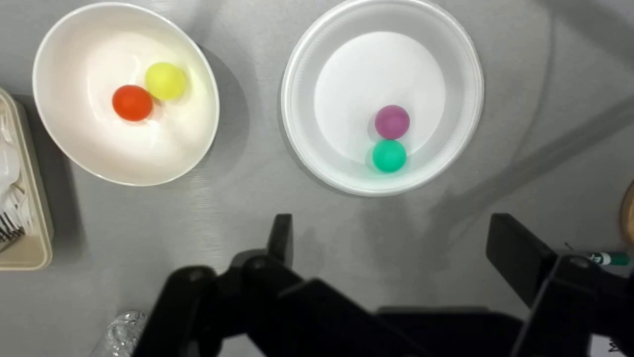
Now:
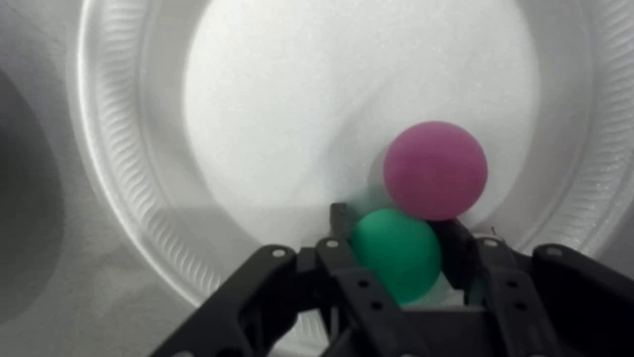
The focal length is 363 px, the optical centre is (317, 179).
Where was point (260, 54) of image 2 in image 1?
[340, 71]
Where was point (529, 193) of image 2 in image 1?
[437, 129]
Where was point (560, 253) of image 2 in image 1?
on the gripper
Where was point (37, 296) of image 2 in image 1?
[229, 170]
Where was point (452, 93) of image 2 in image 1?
[411, 89]
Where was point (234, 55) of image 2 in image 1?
[330, 71]
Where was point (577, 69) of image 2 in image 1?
[453, 83]
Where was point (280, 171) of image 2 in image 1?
[343, 117]
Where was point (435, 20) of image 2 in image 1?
[406, 62]
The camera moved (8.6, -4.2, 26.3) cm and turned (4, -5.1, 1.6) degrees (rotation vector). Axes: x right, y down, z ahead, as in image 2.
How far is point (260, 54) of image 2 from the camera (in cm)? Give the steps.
In image 1: (340, 71)
Lens distortion: small
Corrected for the turn = (340, 71) rotated by (-4, 5.1, -1.6) degrees = (369, 96)
Disparity in x = 369 - 260 = 109 px
Pixels from centre = 369 - 317 = 52 px
Depth = (focal length * move right - pixels from centre * move ahead) / disparity = (363 * 8.6 - 52 * 26.3) / 109 = (3121.8 - 1367.6) / 109 = 1754.2 / 109 = 16.1 cm
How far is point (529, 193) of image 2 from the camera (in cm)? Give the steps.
In image 1: (437, 129)
Lens distortion: small
Corrected for the turn = (437, 129) rotated by (-4, 5.1, -1.6) degrees = (472, 150)
Disparity in x = 472 - 529 = -57 px
Pixels from centre = 472 - 317 = 155 px
Depth = (focal length * move right - pixels from centre * move ahead) / disparity = (363 * 8.6 - 155 * 26.3) / (-57) = (3121.8 - 4076.5) / (-57) = -954.7 / (-57) = 16.7 cm
